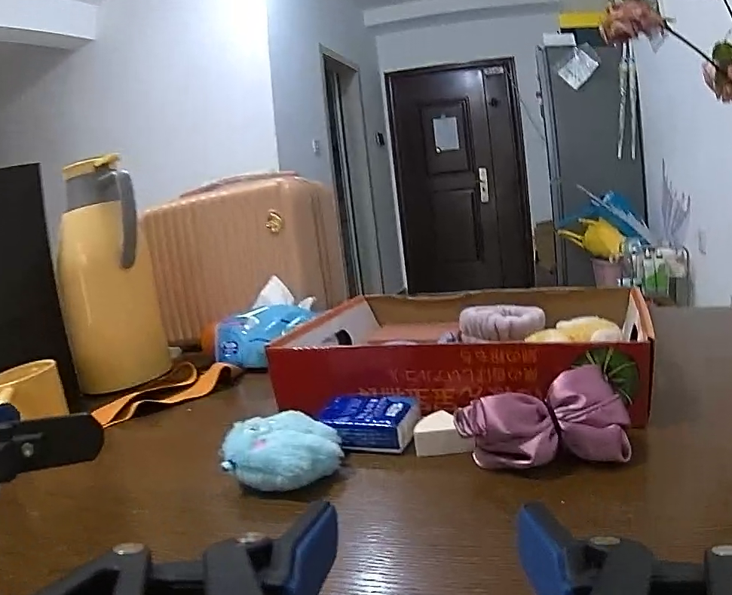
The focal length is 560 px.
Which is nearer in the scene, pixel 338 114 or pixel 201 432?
pixel 201 432

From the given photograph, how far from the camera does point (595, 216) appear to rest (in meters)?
2.810

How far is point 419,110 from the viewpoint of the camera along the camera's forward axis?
16.136 feet

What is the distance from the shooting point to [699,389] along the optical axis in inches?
17.14

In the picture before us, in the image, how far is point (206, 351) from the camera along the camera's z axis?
0.767 m

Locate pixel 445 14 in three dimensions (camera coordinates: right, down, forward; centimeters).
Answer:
(63.2, -254.8, 452.9)

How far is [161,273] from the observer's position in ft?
2.758

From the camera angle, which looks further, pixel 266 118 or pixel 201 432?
pixel 266 118

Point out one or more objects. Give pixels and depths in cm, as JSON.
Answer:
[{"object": "red box", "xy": [466, 369], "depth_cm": 42.5}]

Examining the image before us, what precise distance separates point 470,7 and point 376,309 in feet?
14.823

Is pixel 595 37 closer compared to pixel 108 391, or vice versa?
pixel 108 391

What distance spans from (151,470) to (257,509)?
0.453ft

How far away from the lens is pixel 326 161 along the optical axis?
371.5cm

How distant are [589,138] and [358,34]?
2.432 metres

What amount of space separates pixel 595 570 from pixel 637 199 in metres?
3.258

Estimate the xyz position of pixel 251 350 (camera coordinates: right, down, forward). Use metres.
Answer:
(-0.140, 0.062, 0.676)

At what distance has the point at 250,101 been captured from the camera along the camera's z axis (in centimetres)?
300.6

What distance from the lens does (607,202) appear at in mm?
2615
